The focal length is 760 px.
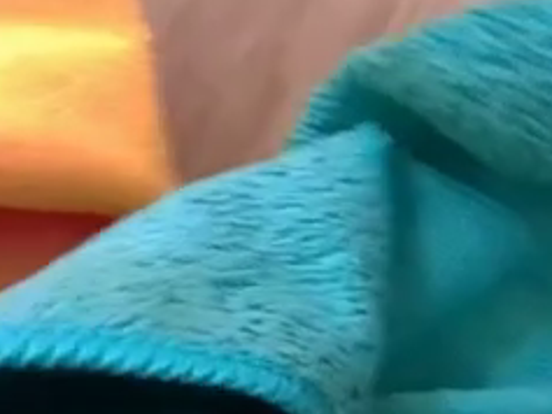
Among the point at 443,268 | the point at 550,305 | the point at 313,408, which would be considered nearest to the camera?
the point at 313,408

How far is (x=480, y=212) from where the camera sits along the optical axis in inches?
6.08

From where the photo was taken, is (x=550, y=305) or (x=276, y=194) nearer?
(x=276, y=194)

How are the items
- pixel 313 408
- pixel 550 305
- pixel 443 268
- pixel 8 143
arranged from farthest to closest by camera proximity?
pixel 550 305 > pixel 443 268 > pixel 8 143 > pixel 313 408

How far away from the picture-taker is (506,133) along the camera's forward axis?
128 millimetres

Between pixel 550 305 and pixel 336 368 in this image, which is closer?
pixel 336 368

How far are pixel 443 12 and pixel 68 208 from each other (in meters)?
0.134

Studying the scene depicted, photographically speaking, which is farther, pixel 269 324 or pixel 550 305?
pixel 550 305

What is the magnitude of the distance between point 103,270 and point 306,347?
0.093 feet

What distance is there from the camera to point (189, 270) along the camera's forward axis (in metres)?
0.105

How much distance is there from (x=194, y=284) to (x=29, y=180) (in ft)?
0.121

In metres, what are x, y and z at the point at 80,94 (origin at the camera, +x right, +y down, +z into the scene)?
(-0.033, -0.019, 0.137)

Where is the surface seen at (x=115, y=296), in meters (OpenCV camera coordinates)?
(-0.020, 0.011, 0.098)

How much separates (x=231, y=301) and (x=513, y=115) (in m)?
0.059

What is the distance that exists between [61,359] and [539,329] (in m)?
0.116

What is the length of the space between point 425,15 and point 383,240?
0.110 meters

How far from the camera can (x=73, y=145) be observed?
5.07 inches

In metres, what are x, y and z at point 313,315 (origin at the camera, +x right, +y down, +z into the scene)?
(0.006, 0.016, 0.108)

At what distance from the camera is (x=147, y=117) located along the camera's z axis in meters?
0.144

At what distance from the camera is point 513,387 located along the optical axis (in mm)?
155

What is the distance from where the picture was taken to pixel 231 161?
18.0 cm

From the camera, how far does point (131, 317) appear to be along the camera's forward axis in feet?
0.314

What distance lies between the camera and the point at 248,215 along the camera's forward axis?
0.117 m
